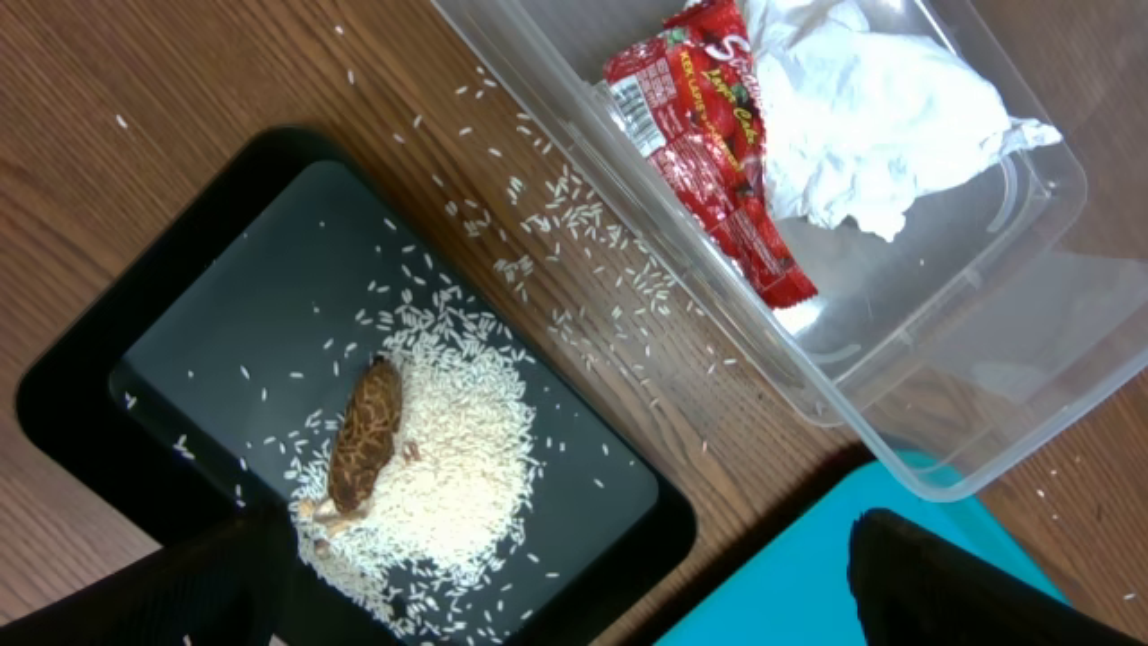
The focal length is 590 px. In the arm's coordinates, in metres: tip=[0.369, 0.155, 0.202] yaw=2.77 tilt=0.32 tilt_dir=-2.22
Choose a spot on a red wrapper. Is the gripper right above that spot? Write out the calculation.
Red wrapper: pixel (678, 78)
Going straight down, the gripper lands at: (538, 331)
Error right in the picture ≈ 0.057 m
Error up in the picture ≈ 0.115 m
Picture right, in the arm's axes = (cos(yaw), sin(yaw)) = (cos(2.77), sin(2.77)) = (-0.932, 0.363)
Picture up, in the arm's axes = (-sin(yaw), cos(yaw)) = (-0.363, -0.932)
Move = error right · picture right + error up · picture up = 0.057 · (-0.932, 0.363) + 0.115 · (-0.363, -0.932) = (-0.095, -0.086) m
Target = tip + move = (0.369, 0.155) + (-0.095, -0.086) = (0.274, 0.069) m
Distance to move = √((-0.095)² + (-0.086)²) = 0.128 m
Lined up (within 0.02 m)? 0.128 ≥ 0.02, so no
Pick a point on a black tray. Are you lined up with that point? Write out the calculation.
Black tray: pixel (241, 289)
Going straight down, the gripper lands at: (538, 331)
Error right in the picture ≈ -0.144 m
Error up in the picture ≈ 0.021 m
Picture right, in the arm's axes = (cos(yaw), sin(yaw)) = (cos(2.77), sin(2.77)) = (-0.932, 0.363)
Picture up, in the arm's axes = (-sin(yaw), cos(yaw)) = (-0.363, -0.932)
Move = error right · picture right + error up · picture up = -0.144 · (-0.932, 0.363) + 0.021 · (-0.363, -0.932) = (0.127, -0.072) m
Target = tip + move = (0.369, 0.155) + (0.127, -0.072) = (0.496, 0.083) m
Distance to move = √(0.127² + (-0.072)²) = 0.146 m
Lined up (within 0.02 m)? 0.146 ≥ 0.02, so no
